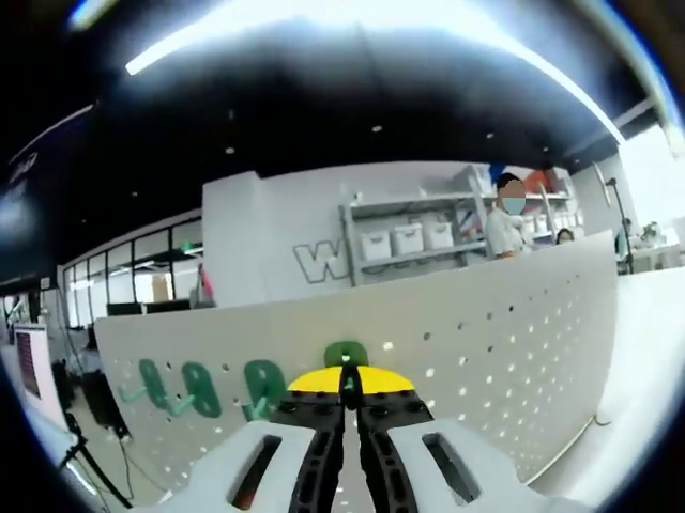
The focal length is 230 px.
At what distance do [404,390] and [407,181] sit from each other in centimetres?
297.8

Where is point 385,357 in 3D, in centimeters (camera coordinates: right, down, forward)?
(2.4, 5.8, 12.6)

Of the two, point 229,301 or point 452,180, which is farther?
point 452,180

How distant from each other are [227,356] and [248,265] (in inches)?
96.98

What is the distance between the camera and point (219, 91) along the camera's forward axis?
1278 mm

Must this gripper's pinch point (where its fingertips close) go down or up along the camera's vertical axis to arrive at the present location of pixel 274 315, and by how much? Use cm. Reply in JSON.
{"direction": "up", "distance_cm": 1.9}

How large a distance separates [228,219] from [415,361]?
2.74 m

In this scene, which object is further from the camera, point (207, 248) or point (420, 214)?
point (420, 214)

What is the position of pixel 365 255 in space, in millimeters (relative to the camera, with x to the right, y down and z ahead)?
(175, -44, 2044)

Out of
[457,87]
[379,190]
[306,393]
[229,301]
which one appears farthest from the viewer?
[379,190]

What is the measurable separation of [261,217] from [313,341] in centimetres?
265.1

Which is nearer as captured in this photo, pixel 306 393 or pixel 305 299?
pixel 306 393

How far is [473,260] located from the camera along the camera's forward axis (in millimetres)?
2658

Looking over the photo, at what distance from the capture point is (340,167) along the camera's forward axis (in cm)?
270.4

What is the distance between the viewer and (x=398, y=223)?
2.66 meters

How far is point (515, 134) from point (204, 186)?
4.25m

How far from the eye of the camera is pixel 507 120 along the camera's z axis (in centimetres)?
189.7

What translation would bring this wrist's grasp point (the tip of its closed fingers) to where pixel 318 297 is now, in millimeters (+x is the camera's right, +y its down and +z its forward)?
(-13, -30, 2)

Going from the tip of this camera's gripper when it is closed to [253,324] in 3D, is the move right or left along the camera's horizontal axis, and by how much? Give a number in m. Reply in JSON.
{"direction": "left", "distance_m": 0.052}

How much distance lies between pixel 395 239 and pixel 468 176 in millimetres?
1371

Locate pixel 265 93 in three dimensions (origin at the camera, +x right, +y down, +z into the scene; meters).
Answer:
(-0.684, -1.430, 1.462)

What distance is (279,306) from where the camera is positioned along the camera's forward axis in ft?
0.41

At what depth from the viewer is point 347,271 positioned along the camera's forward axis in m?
2.60

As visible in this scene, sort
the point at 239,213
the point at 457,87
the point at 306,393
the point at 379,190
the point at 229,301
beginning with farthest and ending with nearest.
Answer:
1. the point at 379,190
2. the point at 239,213
3. the point at 229,301
4. the point at 457,87
5. the point at 306,393

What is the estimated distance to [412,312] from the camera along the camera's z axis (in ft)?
0.42

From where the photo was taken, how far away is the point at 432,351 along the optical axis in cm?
12.8

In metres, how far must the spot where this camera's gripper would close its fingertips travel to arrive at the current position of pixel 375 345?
0.02
